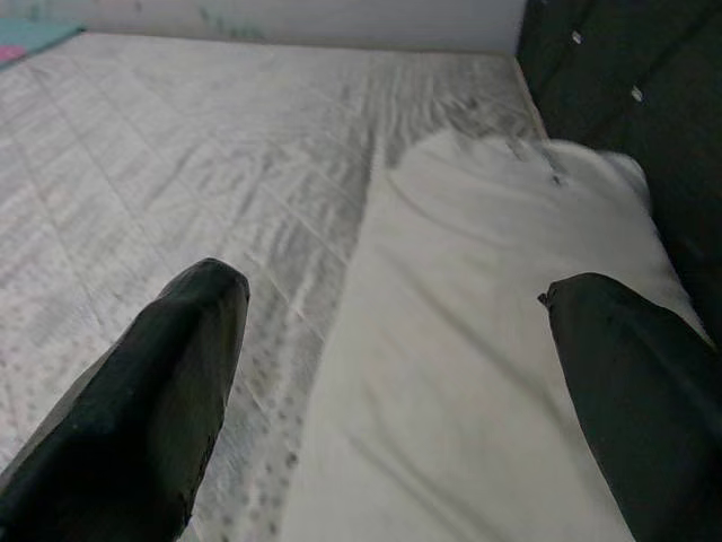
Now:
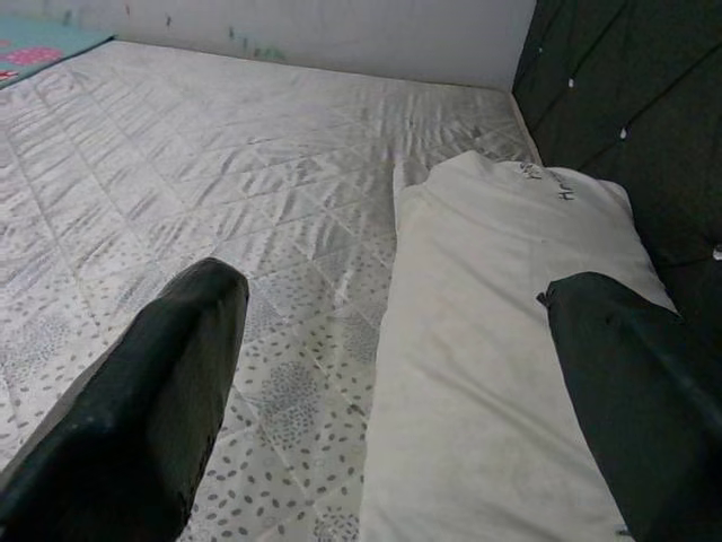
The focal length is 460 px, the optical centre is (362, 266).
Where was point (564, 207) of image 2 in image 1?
[554, 194]
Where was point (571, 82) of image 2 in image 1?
[576, 37]
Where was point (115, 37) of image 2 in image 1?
[85, 29]
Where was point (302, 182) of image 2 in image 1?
[266, 176]
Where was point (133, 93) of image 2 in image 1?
[94, 88]
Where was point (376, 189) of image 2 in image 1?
[350, 178]
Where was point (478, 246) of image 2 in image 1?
[436, 254]
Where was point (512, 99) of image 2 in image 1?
[515, 64]
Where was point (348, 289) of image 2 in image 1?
[304, 303]
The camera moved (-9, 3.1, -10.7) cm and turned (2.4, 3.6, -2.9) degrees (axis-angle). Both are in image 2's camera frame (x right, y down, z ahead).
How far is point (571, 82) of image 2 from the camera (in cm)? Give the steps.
Match in image 1: (576, 37)
Lens distortion: small
With the camera's turn undone = (576, 37) rotated by (-2.4, -3.6, 2.9) degrees = (548, 76)
Shift in x = 548 − 571 = -23 px
Pixels from centre = 548 − 362 = 186 px
Depth = (focal length × move right − pixels from centre × move ahead) / shift = (460 × (-9) − 186 × (-10.7)) / (-23) = (-4140 − (-1990.2)) / (-23) = -2149.8 / (-23) = 93.5 cm
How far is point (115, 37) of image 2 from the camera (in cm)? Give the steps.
Match in image 1: (85, 29)
Lens distortion: small
With the camera's turn undone = (85, 29) rotated by (-2.4, -3.6, 2.9) degrees = (63, 29)
Shift in x = 63 − 115 = -52 px
Pixels from centre = 63 − 362 = -299 px
Depth = (focal length × move right − pixels from centre × move ahead) / shift = (460 × (-9) − (-299) × (-10.7)) / (-52) = (-4140 − 3199.3) / (-52) = -7339.3 / (-52) = 141.1 cm
